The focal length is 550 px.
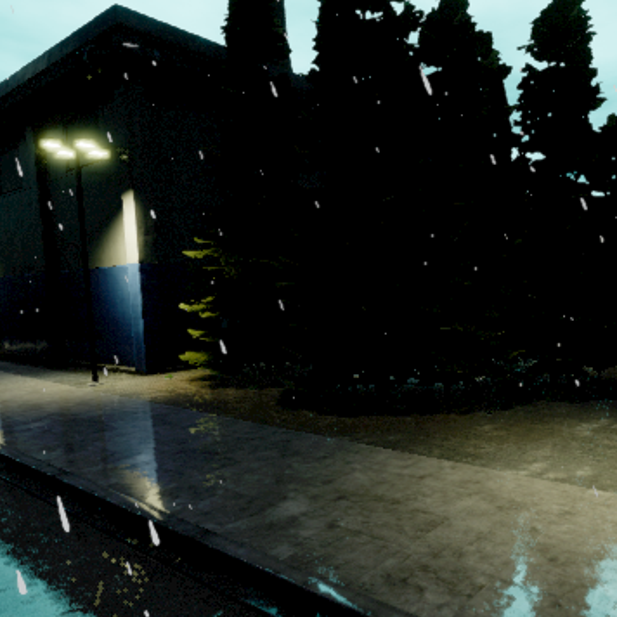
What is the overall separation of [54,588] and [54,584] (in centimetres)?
10

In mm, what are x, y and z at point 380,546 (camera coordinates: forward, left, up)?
(7434, -1016, -3344)

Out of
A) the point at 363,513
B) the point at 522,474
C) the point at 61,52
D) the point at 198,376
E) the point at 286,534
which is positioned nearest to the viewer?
the point at 286,534

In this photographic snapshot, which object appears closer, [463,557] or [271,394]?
[463,557]

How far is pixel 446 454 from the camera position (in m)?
12.0

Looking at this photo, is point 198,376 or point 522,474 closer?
point 522,474

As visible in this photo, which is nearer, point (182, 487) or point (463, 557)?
point (463, 557)

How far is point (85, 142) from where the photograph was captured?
23601 millimetres

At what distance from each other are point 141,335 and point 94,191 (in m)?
8.41

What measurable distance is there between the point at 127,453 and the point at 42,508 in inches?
103

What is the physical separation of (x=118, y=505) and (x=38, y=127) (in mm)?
29758

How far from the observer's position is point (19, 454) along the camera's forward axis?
522 inches

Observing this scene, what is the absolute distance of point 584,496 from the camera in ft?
28.6

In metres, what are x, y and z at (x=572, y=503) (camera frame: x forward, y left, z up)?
(8.45, -4.34, -3.20)

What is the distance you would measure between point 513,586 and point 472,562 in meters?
0.72

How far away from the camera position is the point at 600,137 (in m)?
18.5

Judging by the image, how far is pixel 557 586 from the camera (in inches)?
239

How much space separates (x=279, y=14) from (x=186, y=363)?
27218 mm

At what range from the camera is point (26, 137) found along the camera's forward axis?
3406 cm

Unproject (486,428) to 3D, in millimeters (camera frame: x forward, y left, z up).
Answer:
(14011, -4710, -3199)

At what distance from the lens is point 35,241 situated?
35593 mm

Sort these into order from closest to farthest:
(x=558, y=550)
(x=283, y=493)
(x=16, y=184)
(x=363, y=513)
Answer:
(x=558, y=550) → (x=363, y=513) → (x=283, y=493) → (x=16, y=184)

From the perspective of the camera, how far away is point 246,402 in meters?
19.0
